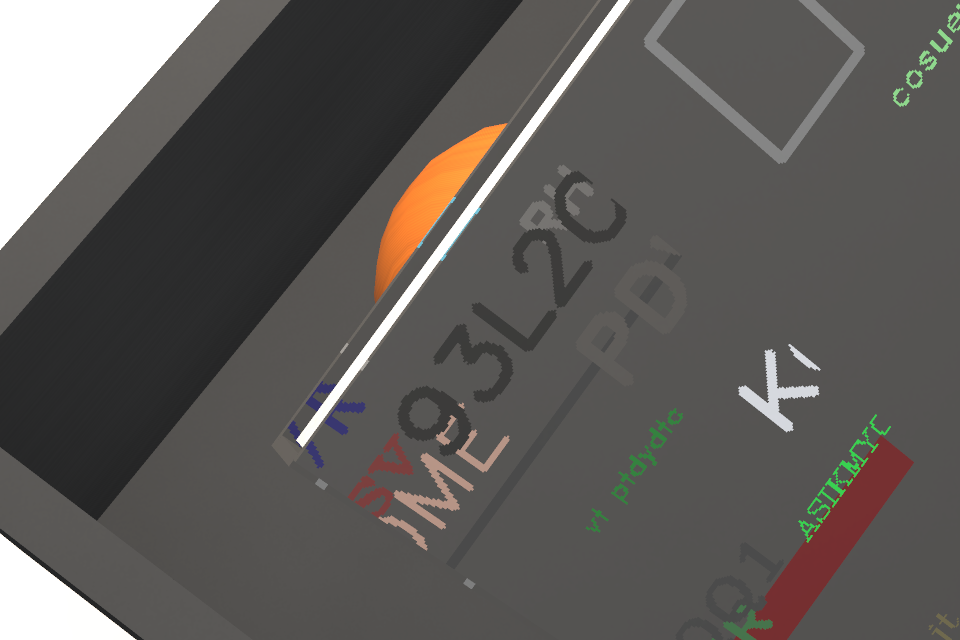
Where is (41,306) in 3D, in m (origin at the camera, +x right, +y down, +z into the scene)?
(-0.081, -0.002, 0.331)

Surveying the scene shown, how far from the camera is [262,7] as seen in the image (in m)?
0.34

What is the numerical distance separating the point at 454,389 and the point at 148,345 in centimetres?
17.3

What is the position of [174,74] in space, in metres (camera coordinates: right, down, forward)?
(-0.058, -0.047, 0.340)

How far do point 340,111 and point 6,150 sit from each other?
109 mm

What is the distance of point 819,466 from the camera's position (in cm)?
25.3

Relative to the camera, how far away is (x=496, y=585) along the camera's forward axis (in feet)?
0.79

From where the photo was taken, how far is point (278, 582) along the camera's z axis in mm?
427

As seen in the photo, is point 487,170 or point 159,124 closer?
point 487,170

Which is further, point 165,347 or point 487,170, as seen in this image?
point 165,347

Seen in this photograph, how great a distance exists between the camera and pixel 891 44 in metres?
0.24

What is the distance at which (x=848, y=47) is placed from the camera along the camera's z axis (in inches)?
9.48

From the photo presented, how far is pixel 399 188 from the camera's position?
1.506 ft

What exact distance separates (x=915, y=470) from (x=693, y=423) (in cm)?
3.7

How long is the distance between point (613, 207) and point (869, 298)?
1.64 inches

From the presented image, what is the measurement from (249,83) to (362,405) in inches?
5.51

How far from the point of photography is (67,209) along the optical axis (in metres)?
0.33

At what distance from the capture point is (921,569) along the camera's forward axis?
0.26 meters

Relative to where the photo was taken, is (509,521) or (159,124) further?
(159,124)

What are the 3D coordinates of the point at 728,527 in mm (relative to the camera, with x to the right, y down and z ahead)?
(35, 29, 250)

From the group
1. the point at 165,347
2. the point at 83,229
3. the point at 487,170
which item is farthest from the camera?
the point at 165,347

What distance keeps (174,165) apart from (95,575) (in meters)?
0.08

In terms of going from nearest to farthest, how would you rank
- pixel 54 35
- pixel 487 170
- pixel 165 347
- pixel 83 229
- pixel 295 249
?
pixel 487 170, pixel 83 229, pixel 165 347, pixel 295 249, pixel 54 35
